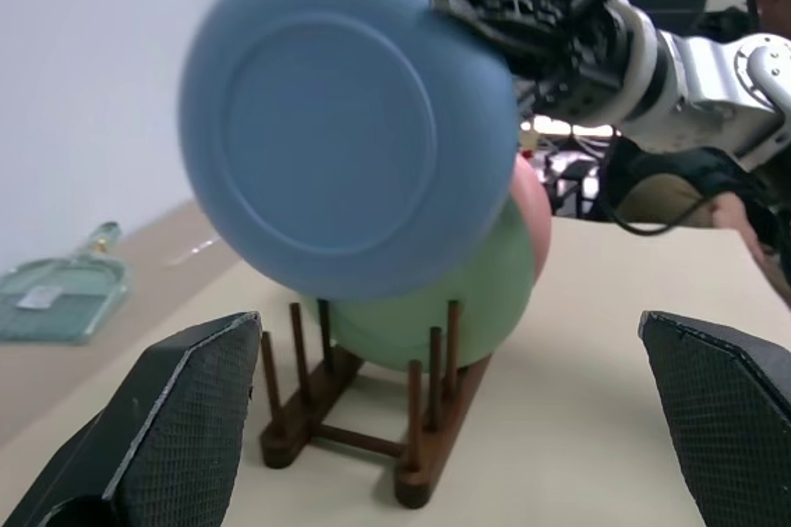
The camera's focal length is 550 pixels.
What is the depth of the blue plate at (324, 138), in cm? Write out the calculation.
Actual span: about 12.8 cm
Edge pixels: (212, 220), (468, 36)
Apparent span = sqrt((468 - 212)^2 + (220 - 36)^2) = 315 px
Distance from the camera = focal length * actual span / apparent span = 550 * 12.8 / 315 = 22.3 cm
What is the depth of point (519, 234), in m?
0.302
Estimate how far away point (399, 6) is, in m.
0.197
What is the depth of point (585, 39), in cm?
25.2
